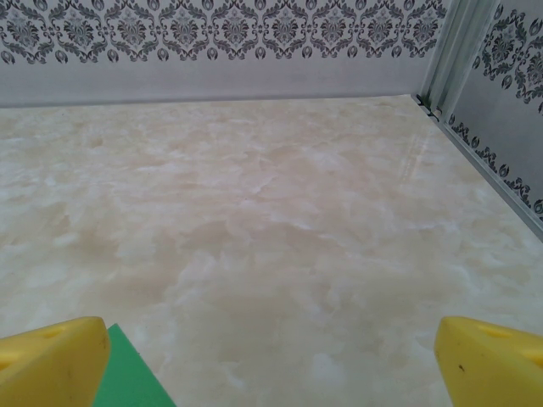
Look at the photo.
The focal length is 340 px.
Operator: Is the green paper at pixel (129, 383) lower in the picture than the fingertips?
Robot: yes
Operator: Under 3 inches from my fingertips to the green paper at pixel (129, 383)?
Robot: no
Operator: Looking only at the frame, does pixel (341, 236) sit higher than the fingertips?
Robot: yes
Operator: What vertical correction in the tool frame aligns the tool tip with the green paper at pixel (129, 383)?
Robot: 3.2 inches down
